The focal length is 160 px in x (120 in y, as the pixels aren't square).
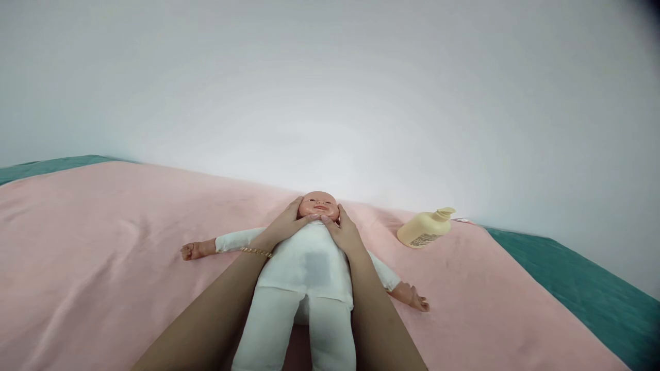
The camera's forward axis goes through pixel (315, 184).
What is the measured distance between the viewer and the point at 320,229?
34.7cm

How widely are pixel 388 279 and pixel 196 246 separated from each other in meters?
0.370

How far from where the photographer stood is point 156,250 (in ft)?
1.037

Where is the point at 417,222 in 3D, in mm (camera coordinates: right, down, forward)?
(243, 120, 387)

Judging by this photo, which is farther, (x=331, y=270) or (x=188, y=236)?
(x=188, y=236)

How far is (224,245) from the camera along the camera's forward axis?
31.2cm

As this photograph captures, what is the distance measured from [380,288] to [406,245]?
0.215 metres

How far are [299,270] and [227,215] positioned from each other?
0.269 metres

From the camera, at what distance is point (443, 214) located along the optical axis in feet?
1.176

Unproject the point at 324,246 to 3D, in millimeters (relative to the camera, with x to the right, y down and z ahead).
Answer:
(16, 157, 312)

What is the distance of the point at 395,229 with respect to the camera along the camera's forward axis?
0.479 m

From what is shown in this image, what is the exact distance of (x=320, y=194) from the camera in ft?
1.380

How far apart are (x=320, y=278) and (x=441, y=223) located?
306mm

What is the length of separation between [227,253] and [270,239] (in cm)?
11.7

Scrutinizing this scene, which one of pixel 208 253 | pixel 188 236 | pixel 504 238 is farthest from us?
pixel 504 238

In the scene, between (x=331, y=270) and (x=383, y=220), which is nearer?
(x=331, y=270)

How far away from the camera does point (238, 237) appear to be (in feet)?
1.067

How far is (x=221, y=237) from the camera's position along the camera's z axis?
32.2cm

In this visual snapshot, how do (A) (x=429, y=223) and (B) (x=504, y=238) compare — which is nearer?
(A) (x=429, y=223)

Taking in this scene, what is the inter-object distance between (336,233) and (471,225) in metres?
0.600

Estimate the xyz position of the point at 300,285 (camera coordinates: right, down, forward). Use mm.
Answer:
(-24, 202, 247)

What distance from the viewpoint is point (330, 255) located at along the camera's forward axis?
0.299m

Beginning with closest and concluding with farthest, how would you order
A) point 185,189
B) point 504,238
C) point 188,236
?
point 188,236 < point 185,189 < point 504,238
